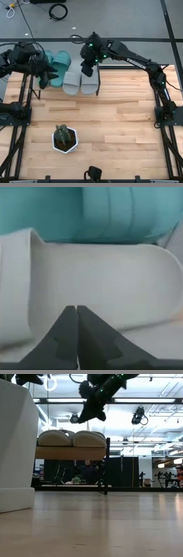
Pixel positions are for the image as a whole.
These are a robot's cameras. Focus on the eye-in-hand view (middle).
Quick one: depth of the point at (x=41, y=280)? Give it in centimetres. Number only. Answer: 19.8
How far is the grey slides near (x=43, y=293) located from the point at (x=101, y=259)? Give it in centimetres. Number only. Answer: 6.3
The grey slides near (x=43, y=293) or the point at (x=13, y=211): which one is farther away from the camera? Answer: point at (x=13, y=211)
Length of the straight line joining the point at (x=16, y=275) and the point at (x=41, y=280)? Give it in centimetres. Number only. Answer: 3.5
